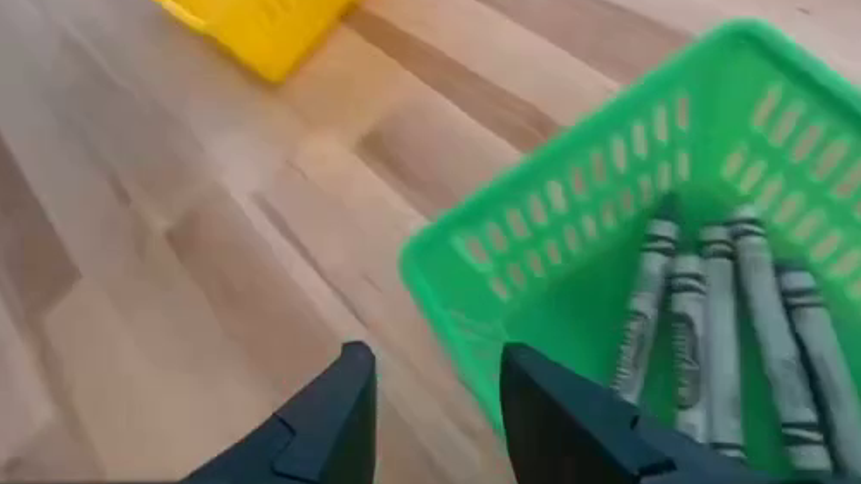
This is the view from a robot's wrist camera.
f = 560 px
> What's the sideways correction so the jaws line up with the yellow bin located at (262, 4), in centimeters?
Estimate: 6.4 cm to the left.
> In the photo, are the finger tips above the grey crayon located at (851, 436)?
Yes.
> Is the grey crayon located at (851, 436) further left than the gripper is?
no
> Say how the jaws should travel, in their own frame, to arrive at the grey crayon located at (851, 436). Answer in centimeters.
Shift 10.9 cm to the right, 3.6 cm down and 2.4 cm forward.
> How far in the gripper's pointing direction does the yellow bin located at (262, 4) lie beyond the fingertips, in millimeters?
The yellow bin located at (262, 4): 153 mm.
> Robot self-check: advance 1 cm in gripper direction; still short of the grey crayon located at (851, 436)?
yes
